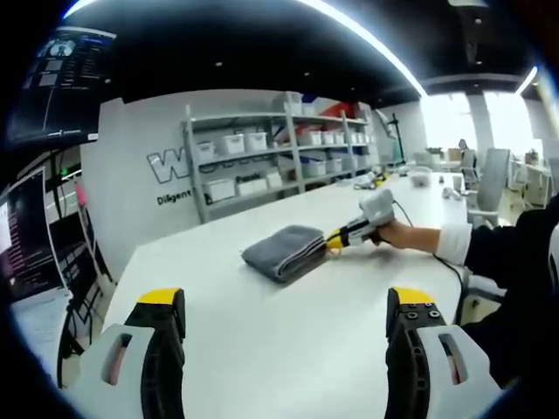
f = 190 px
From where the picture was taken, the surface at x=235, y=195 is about 2.6 m away.
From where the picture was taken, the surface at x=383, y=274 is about 0.3 m away.
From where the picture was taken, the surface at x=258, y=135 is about 2.4 m away.
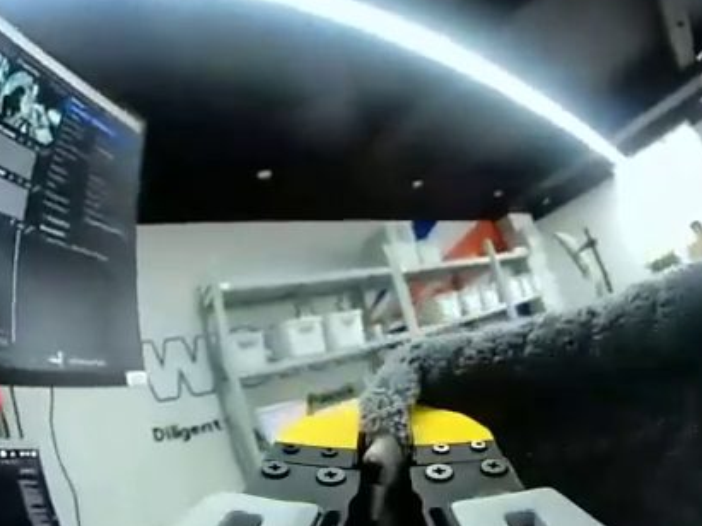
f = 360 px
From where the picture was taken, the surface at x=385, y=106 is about 2.5 m away.
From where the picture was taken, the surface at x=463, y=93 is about 2.5 m away.
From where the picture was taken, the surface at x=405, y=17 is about 1.8 m away.
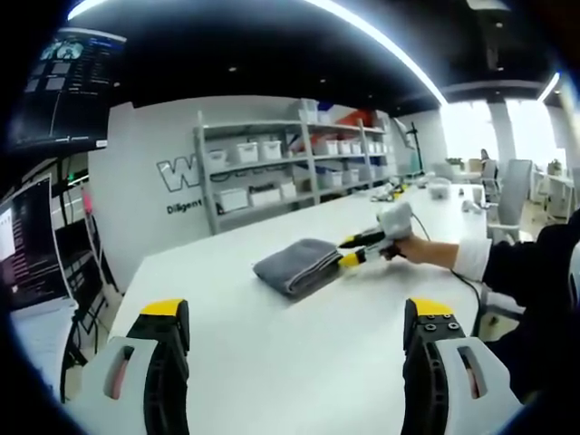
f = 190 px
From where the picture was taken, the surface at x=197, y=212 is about 2.5 m away.
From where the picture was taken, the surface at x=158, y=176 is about 2.1 m away.
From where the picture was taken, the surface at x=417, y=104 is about 4.0 m away.
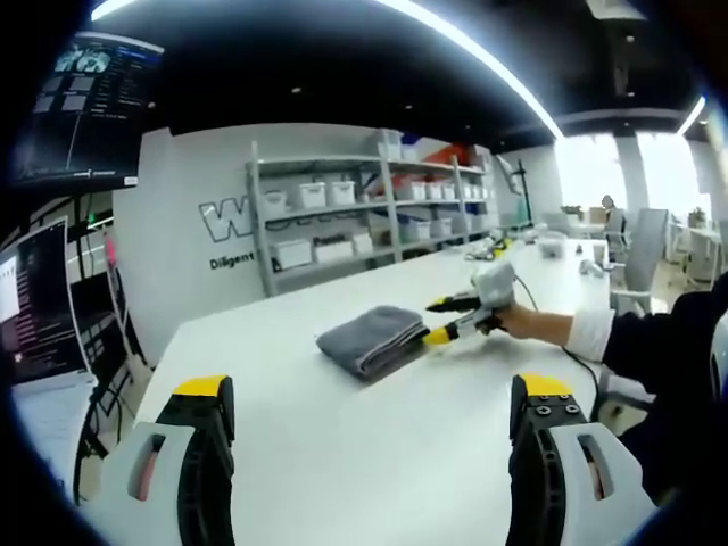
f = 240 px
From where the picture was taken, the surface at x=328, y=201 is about 2.4 m away.
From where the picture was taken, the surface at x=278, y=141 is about 2.6 m away.
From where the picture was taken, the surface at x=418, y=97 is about 2.6 m away.
